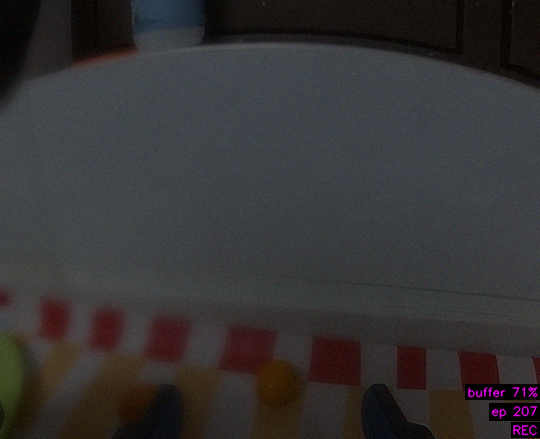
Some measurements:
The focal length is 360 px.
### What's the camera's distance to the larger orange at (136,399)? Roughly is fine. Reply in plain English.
Maybe 212 millimeters.

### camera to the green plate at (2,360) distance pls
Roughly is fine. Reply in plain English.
Roughly 251 millimeters.

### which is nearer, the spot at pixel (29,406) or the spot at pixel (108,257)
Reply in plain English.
It looks like the spot at pixel (29,406) is nearer.

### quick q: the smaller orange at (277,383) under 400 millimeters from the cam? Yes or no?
Yes

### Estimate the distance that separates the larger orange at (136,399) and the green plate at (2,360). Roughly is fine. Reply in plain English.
approx 163 millimeters

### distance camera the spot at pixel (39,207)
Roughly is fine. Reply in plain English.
Estimated at 309 millimeters.

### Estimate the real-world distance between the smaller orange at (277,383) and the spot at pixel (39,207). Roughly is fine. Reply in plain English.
Around 278 millimeters, point to point.

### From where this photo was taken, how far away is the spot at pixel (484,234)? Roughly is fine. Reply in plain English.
I'd estimate 262 millimeters.

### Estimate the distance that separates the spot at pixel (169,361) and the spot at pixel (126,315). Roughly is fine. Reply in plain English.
About 65 millimeters apart.

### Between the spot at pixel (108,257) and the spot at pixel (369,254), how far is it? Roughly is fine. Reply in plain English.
It comes to 236 millimeters.

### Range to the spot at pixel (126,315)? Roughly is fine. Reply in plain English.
Estimated at 316 millimeters.

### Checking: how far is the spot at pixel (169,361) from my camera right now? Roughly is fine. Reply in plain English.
About 288 millimeters from the camera.

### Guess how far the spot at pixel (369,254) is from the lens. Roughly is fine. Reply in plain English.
Roughly 286 millimeters.

